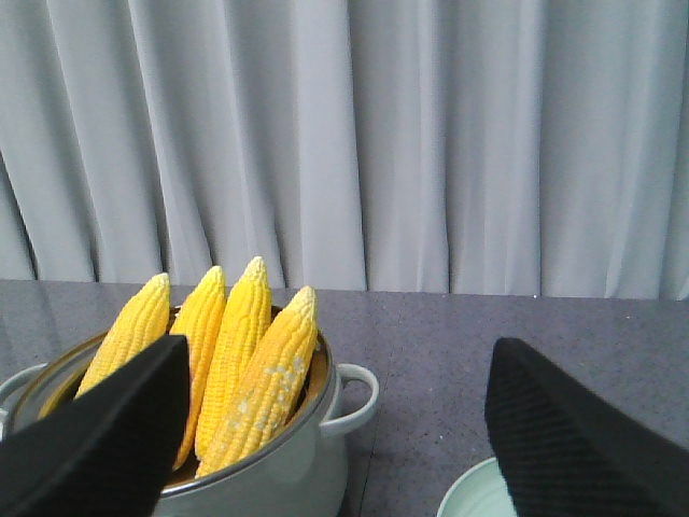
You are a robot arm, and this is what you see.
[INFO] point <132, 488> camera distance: 8.8 cm.
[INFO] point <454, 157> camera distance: 72.7 cm.
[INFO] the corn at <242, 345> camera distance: 45.0 cm.
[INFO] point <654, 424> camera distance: 52.0 cm.
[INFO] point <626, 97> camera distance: 65.4 cm.
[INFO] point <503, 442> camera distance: 11.1 cm.
